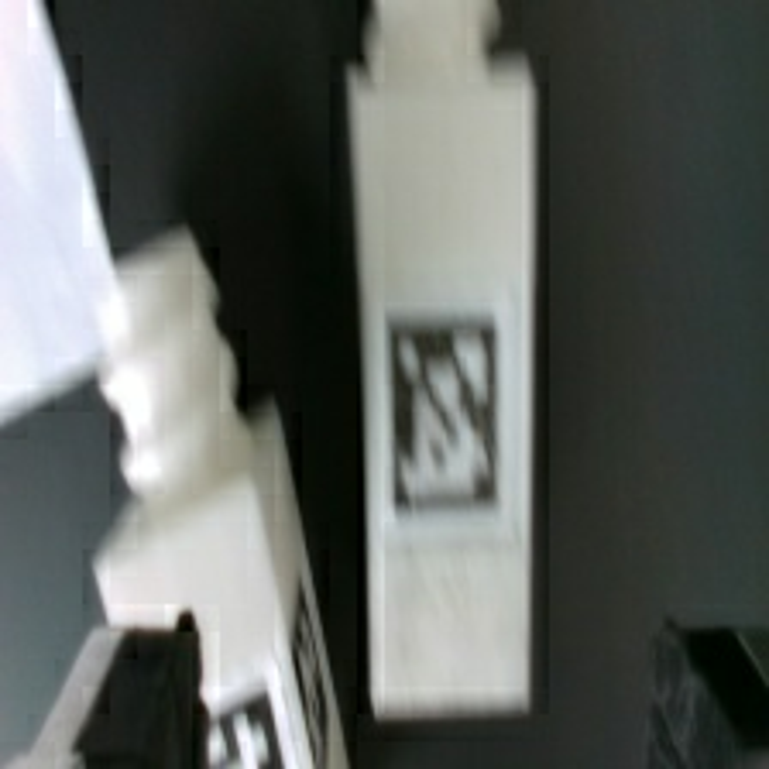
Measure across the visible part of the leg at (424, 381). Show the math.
Physical size ≈ 3.1 cm
Endpoints: (365, 381), (530, 381)
Size in the image = 530 − 365 = 165 px
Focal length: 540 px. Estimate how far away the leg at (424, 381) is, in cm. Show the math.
Depth = focal length × physical size / size in the image = 540 × 3.1 / 165 = 10.1 cm
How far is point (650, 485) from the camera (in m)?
0.14
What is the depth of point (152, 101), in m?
0.12
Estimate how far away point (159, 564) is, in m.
0.10
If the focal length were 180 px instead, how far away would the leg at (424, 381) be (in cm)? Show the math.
Depth = focal length × physical size / size in the image = 180 × 3.1 / 165 = 3.4 cm
